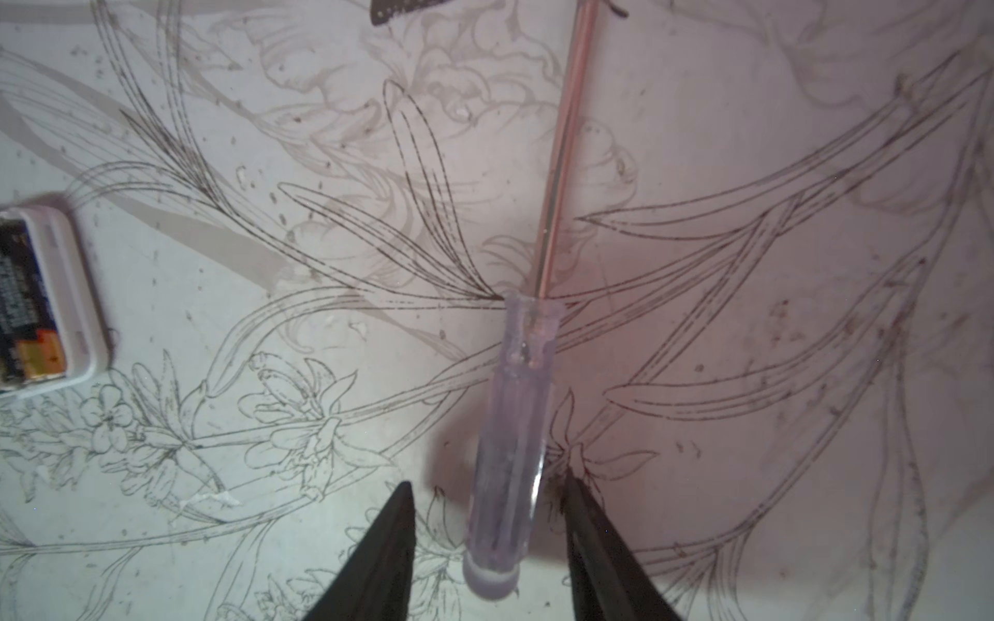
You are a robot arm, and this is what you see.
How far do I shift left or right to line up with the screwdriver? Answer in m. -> right 0.001
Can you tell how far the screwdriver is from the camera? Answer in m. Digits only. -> 0.100
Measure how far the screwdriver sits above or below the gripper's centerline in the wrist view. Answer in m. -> down 0.024
